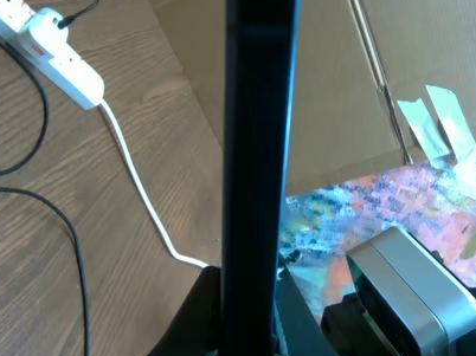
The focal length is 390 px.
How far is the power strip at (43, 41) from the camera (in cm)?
52.3
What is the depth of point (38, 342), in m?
0.411
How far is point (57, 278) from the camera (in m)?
0.458
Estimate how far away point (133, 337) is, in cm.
53.9
